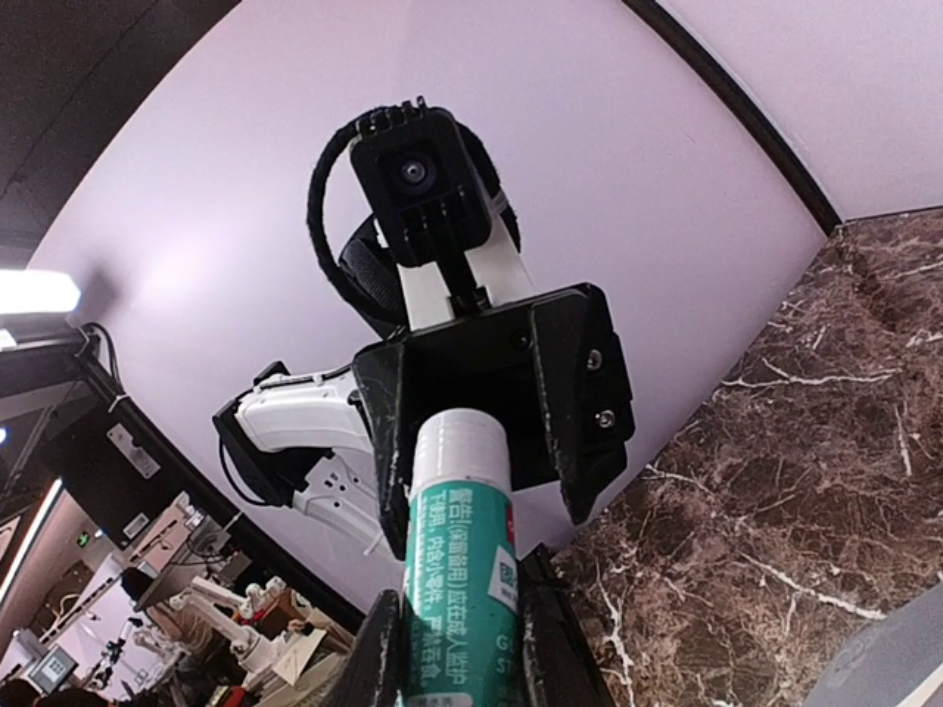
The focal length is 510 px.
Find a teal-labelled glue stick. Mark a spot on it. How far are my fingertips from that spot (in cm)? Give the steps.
Where the fingertips would meet: pixel (459, 610), depth ~ 9.4 cm
Teal-labelled glue stick: pixel (460, 551), depth ~ 9.3 cm
Ahead = object depth - fingertip depth = 9.3 - 9.4 = -0.1 cm
Right of the fingertips ~ 0.0 cm
Down from the fingertips ~ -1.4 cm
Straight-line distance = sqrt(ahead**2 + right**2 + down**2) = sqrt((-0.1)**2 + 0.0**2 + (-1.4)**2) = 1.4 cm
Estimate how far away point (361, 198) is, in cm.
65.8
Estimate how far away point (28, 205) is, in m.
2.087
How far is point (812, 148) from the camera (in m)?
0.612
